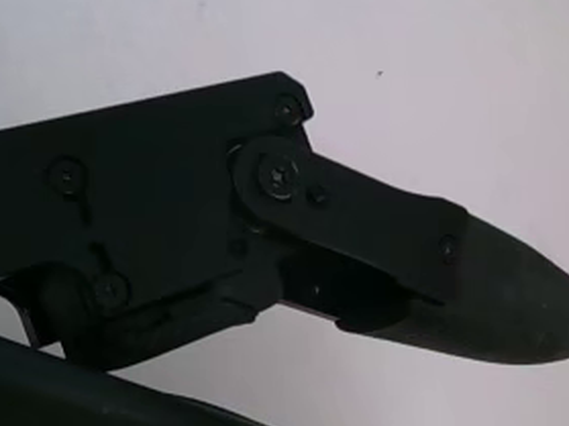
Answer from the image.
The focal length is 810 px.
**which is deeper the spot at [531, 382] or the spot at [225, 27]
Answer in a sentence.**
The spot at [531, 382] is further away.

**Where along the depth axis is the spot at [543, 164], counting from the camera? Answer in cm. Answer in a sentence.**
The depth is 38 centimeters.

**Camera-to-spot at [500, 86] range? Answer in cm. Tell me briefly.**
35 centimeters or so.

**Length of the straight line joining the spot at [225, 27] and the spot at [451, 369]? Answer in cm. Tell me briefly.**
Best guess: 18 centimeters.

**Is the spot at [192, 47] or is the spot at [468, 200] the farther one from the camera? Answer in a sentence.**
The spot at [468, 200] sits farther back.

